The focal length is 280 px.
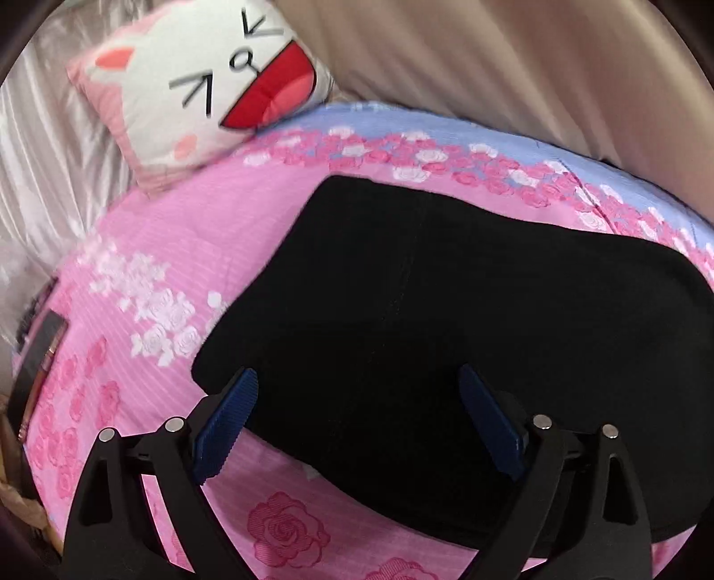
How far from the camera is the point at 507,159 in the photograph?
270 mm

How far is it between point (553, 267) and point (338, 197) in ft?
0.484

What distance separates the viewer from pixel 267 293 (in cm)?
14.7

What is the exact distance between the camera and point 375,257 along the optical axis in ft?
0.493

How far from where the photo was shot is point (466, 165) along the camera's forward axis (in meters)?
0.260

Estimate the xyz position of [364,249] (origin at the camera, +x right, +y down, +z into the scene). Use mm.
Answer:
(5, -23, 154)

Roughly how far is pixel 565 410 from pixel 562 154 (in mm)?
382

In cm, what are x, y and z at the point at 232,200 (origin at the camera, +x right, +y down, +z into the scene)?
(-12.6, -9.3, 25.1)

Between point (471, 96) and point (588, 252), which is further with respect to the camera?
point (471, 96)

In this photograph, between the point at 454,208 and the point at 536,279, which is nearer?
the point at 536,279

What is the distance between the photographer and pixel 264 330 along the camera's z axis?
5.34 inches

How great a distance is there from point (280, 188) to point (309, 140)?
0.129 meters

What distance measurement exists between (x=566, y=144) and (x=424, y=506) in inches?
18.58

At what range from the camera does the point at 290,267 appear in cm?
15.5

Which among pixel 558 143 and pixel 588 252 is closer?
pixel 588 252

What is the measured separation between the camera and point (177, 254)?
20.5 centimetres

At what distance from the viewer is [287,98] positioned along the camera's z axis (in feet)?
1.142

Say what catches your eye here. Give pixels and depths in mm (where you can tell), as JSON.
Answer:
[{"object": "black pants", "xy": [446, 321], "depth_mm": 127}, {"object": "dark phone", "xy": [40, 353]}, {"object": "pink floral bedspread", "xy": [179, 250], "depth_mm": 209}]
